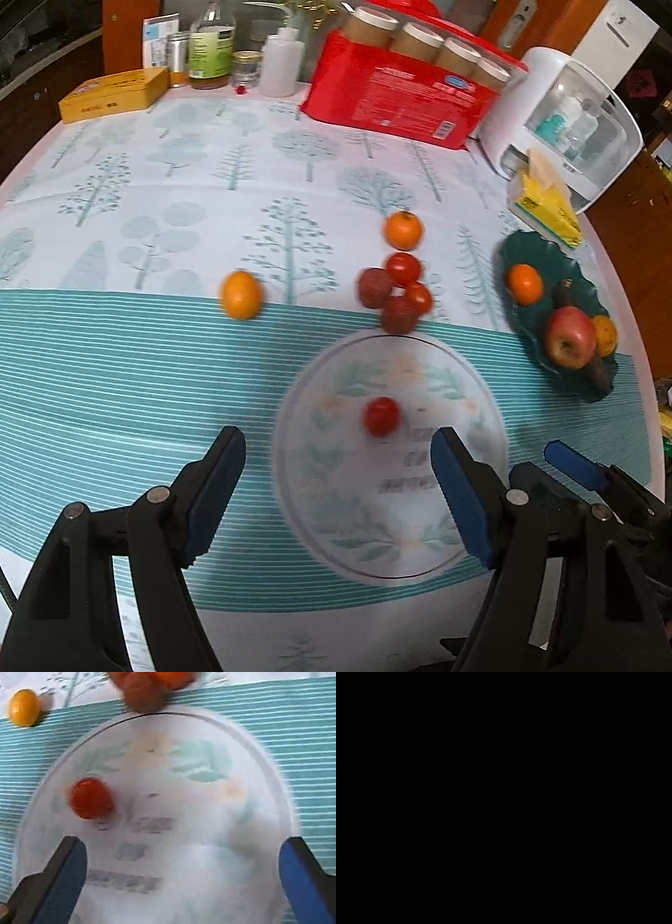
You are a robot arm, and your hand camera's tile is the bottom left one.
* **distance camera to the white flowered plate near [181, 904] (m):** 0.177
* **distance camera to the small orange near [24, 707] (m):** 0.283
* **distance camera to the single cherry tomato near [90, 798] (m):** 0.211
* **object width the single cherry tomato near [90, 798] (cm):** 3.2
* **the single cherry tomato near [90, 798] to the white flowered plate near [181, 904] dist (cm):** 8.6
